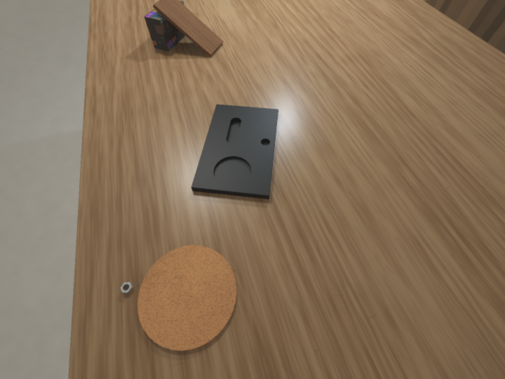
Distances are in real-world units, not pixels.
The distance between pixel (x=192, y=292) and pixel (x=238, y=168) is 16.0 centimeters.
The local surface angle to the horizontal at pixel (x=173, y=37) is 90°.
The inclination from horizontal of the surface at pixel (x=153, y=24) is 90°.
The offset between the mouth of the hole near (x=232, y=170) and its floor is 0.4 centimeters.
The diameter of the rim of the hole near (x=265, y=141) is 1.3 centimeters.
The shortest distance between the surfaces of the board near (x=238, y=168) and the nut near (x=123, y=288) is 12.3 centimeters.
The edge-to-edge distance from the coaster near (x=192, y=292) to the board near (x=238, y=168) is 7.1 centimeters.
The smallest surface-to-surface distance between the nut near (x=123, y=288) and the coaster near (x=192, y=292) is 0.9 centimeters.
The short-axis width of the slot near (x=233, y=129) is 1.6 centimeters.
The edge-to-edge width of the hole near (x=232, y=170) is 4.9 centimeters.
